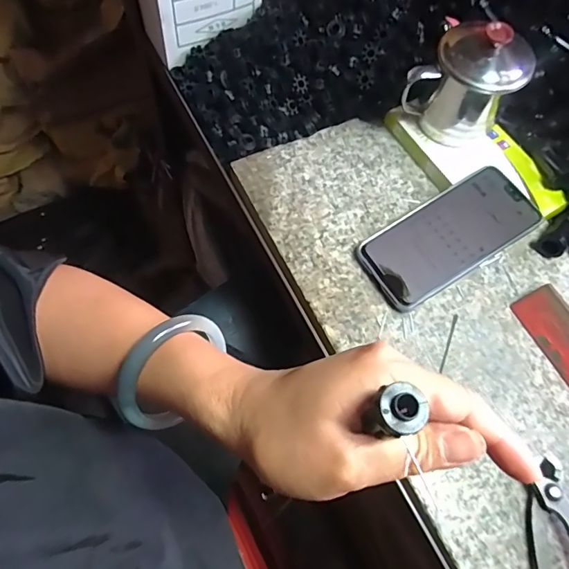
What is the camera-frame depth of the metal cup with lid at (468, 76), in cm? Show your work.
Edge pixels: (518, 34), (424, 134)
Physical size across the view ≈ 12.7 cm
Size in pixels = sqrt((518 - 424)^2 + (134 - 34)^2) = 137 px
Focal length ≈ 450 px
Depth = focal length * physical size / size in pixels = 450 * 12.7 / 137 = 41.7 cm
